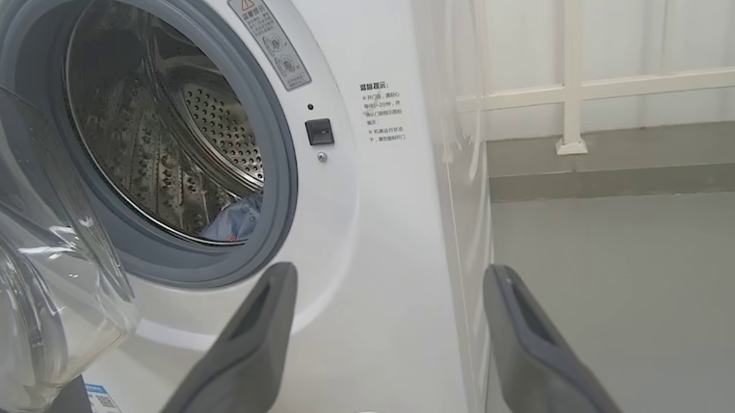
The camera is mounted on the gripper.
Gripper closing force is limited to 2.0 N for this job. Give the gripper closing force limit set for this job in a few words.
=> 2.0 N
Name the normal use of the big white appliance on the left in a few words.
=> Washing clothes
How far from the grey gasket located at (281,172) is the surface at (327,189)?
=> 0.04 m
Is the surface at (441,258) farther from the camera than the surface at (187,251), or is it the other way around?
=> The surface at (187,251)
The surface at (403,22) vs the grey gasket located at (281,172): is the first one nearer the camera? (yes/no)
=> Yes
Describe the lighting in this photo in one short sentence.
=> The scene is evenly and brightly lit, with some reflections on the shiny surfaces.
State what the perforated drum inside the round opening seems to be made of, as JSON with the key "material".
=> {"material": "metal"}
